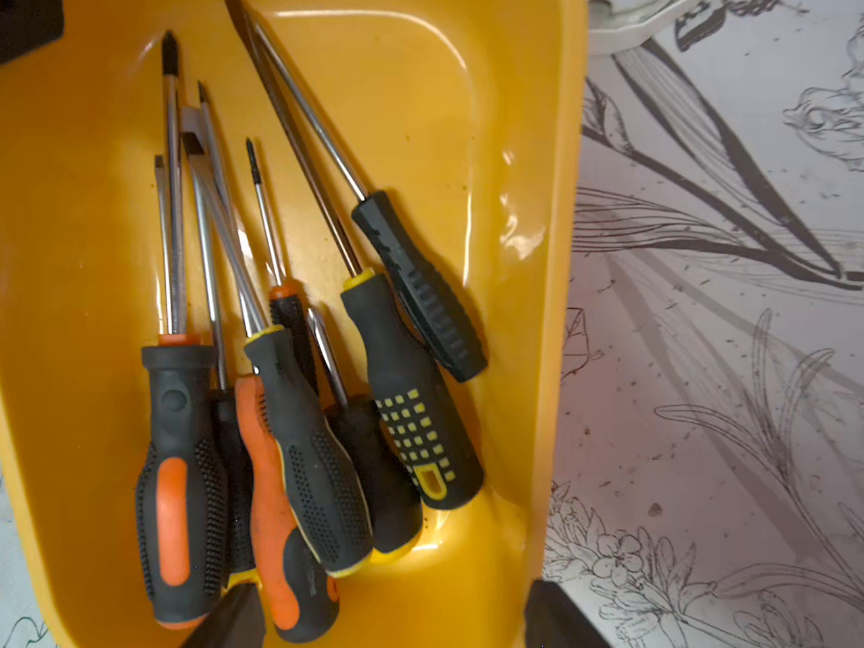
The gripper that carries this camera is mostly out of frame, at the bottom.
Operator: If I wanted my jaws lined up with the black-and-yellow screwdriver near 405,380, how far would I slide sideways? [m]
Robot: right by 0.003 meters
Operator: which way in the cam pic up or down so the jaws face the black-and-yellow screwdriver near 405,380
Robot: up
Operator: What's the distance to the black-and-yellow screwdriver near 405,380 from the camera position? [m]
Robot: 0.154 meters
